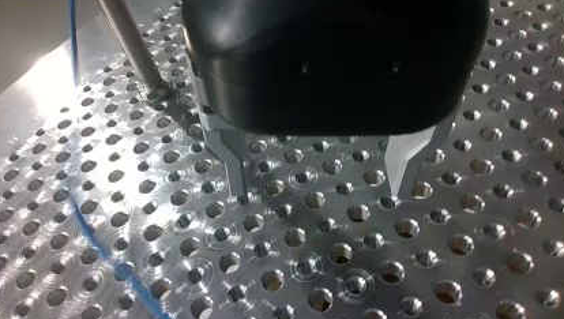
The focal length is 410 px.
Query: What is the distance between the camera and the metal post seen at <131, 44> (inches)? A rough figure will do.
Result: 9 in or so.
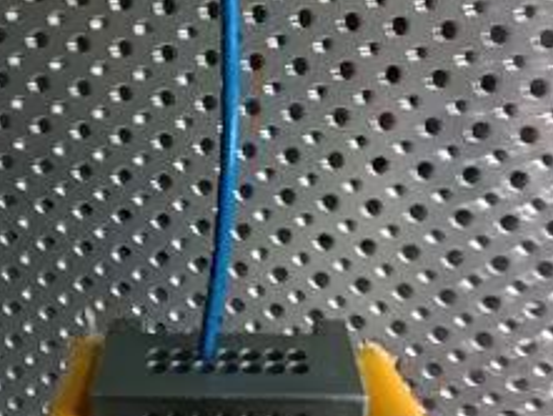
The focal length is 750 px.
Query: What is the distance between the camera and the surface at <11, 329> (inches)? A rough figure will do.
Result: 16 in or so.
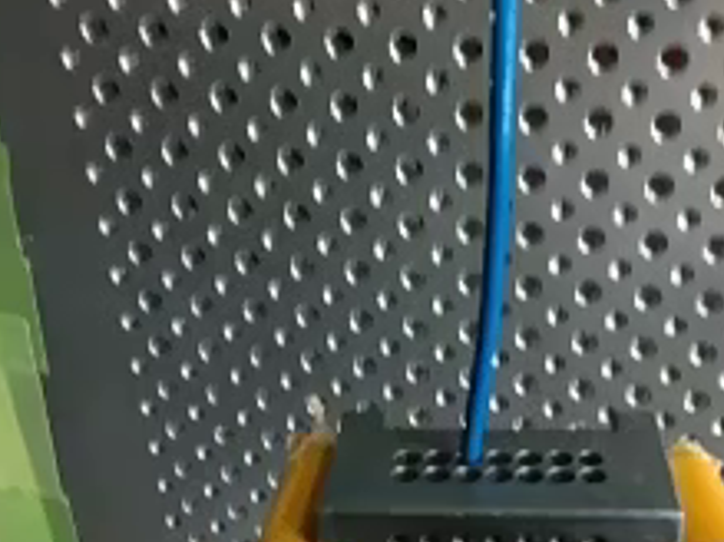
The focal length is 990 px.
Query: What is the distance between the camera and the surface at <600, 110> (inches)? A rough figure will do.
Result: 12 in or so.
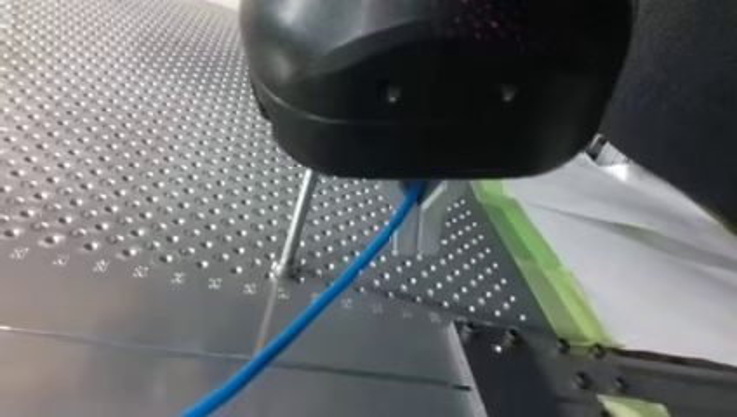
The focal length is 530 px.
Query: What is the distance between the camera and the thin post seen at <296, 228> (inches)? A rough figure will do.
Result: 13 in or so.
